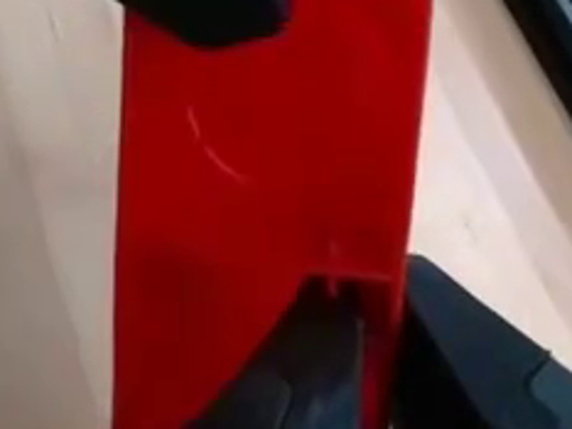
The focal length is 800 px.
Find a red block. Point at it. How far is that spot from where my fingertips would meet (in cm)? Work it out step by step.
Where the fingertips would meet: pixel (357, 291), depth ≈ 10.9 cm
Red block: pixel (273, 126), depth ≈ 8.6 cm
Forward = object depth - fingertip depth = 8.6 - 10.9 = -2.3 cm
Right of the fingertips ≈ -1.1 cm
Down from the fingertips ≈ -2.2 cm
Total distance = sqrt(forward^2 + right^2 + down^2) = sqrt((-2.3)^2 + (-1.1)^2 + (-2.2)^2) = 3.4 cm
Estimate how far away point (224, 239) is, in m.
0.089
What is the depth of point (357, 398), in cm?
6.8
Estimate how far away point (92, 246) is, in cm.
19.3
